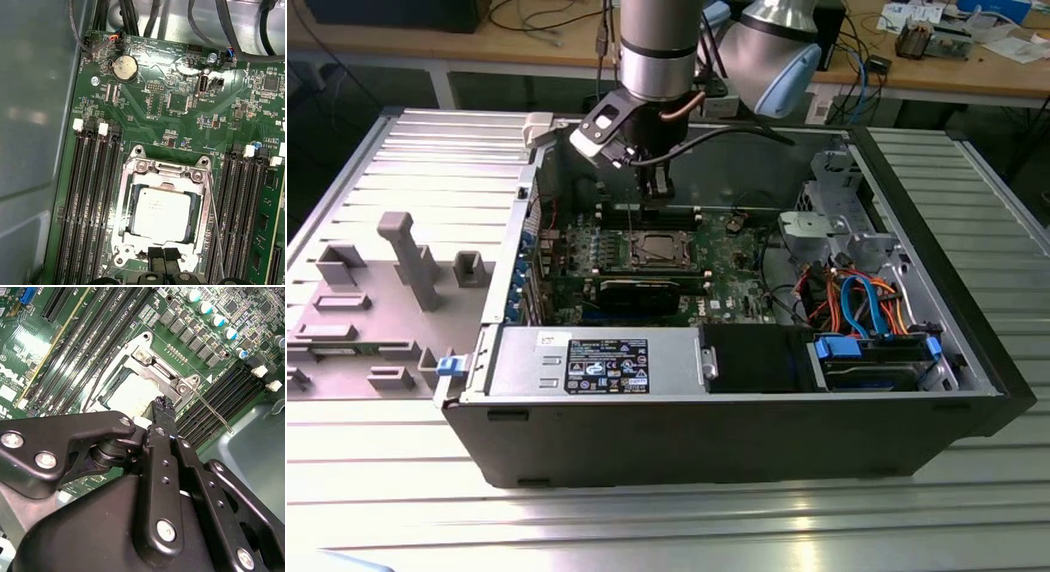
what is distance of the cpu cover at x=164, y=168 to the camera
Roughly is fine.
About 212 millimeters.
What's farther from the viewpoint: point x=204, y=49 or point x=13, y=32?
Point x=204, y=49.
Work out how far point x=21, y=124 is from the cpu cover at x=164, y=168. Roughly is fine.
About 112 millimeters.
Need depth of point x=21, y=124 from the camera. Roughly is fine.
About 151 millimeters.
